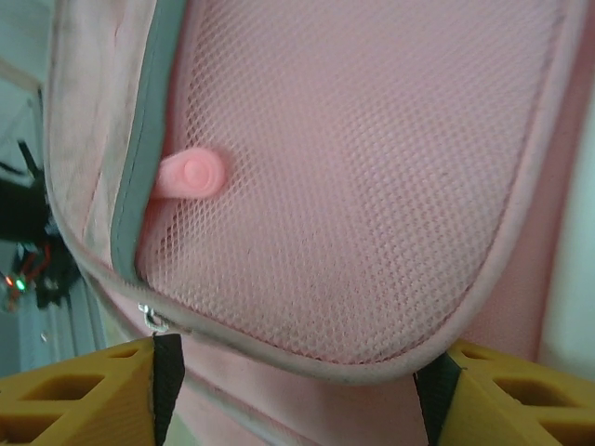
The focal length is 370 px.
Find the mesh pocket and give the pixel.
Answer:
(372, 187)

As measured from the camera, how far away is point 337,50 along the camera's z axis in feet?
0.29

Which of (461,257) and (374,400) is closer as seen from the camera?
(461,257)

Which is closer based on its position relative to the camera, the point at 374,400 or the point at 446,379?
the point at 446,379

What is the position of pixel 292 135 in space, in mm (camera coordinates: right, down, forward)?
(-1, -21, 90)

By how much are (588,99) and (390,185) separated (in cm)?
4.9

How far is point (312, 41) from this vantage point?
0.09 meters

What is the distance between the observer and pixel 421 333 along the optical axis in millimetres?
82

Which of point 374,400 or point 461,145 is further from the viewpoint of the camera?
point 374,400

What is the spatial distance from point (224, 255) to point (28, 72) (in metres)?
0.67

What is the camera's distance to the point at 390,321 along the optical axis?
0.275 ft

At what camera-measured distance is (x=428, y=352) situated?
0.273 ft

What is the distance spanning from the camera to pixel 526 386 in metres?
0.07

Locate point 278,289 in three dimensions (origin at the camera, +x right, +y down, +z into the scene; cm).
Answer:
(-0.4, 1.7, 9.0)

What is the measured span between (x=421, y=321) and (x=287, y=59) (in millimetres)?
70

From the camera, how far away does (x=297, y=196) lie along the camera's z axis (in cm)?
9.0

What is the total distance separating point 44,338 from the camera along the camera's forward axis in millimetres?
354

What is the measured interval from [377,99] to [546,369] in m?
0.07
